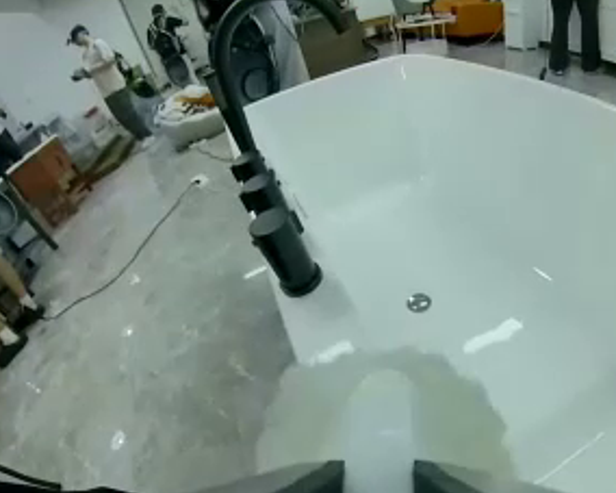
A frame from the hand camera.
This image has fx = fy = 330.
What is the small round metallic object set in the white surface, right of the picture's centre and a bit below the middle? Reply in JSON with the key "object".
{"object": "drain"}
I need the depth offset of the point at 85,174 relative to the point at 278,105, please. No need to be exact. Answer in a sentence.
Measured from the camera, the point at 85,174 sits behind the point at 278,105 by 2.7m.
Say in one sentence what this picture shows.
The picture shows a white bathtub with black fittings in a busy indoor room with a grey floor and people in the background.
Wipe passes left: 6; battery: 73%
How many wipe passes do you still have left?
6 wipe passes
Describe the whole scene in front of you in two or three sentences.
A large white bathtub with a black curved faucet and black cylindrical controls fills the right side of the view, with a grey, shiny floor to the left. In the background, several people stand around a cluttered room with a basket of items, some furniture and a cable running across the floor. Part of your gripper is visible at the bottom edge.
